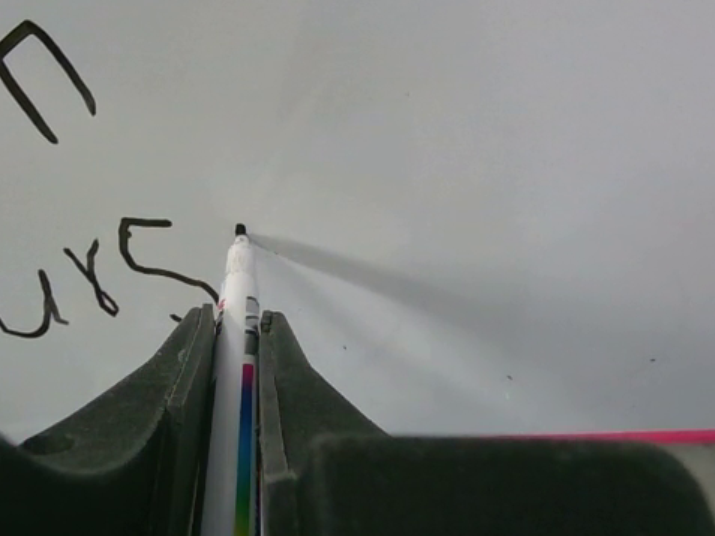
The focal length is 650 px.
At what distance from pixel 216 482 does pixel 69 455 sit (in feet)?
0.10

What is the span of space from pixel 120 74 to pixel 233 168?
0.04 meters

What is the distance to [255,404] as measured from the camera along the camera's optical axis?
111 millimetres

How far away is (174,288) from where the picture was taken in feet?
0.72

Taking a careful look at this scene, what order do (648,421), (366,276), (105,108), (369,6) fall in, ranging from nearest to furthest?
(369,6) → (105,108) → (366,276) → (648,421)

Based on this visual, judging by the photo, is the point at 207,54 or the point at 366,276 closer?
the point at 207,54

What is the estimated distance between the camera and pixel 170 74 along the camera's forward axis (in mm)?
166

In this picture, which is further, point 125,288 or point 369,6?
point 125,288

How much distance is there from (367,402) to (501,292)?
72 mm

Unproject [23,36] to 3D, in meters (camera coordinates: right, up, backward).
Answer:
(-0.091, 0.063, -0.163)

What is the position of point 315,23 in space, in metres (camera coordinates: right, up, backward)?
(-0.010, 0.059, -0.153)

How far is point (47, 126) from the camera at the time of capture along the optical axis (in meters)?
0.18

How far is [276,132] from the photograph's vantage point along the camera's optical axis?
0.572ft

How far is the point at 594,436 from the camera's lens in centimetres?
24.2

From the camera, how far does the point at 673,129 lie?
162 millimetres

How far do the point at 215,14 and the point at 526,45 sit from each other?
74 mm

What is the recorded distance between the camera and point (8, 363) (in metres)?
0.27

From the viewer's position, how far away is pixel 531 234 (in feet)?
0.61

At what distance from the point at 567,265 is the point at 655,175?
0.03m

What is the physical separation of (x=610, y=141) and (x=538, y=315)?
0.06m

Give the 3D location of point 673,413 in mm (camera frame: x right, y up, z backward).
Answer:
(101, -47, -230)

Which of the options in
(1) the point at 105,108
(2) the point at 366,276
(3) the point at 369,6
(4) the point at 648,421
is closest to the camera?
(3) the point at 369,6

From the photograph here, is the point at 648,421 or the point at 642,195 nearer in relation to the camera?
the point at 642,195
